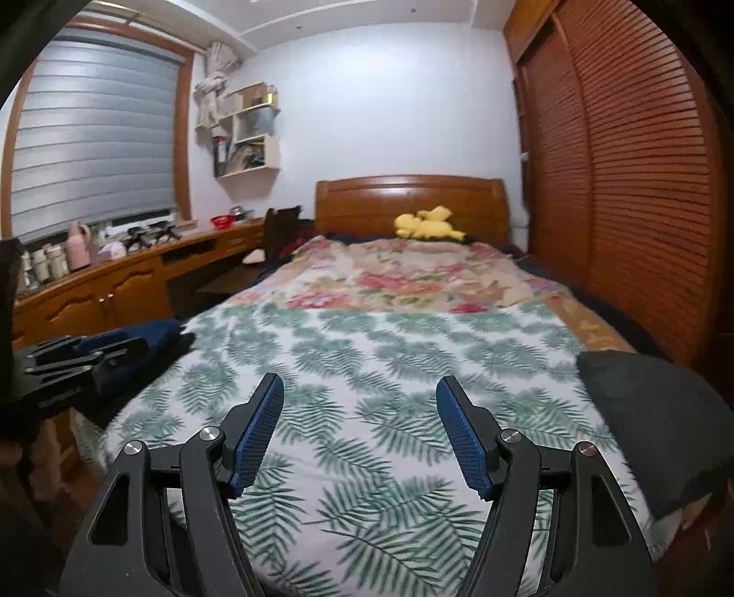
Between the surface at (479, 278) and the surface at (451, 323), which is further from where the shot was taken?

It would be the surface at (479, 278).

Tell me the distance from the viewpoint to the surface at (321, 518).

Roughly 25.1 centimeters from the viewpoint.

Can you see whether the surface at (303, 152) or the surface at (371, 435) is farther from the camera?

That would be the surface at (303, 152).

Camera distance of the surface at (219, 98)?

It's roughly 179.6 centimeters from the lens.

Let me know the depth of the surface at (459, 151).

About 182.2 centimeters.

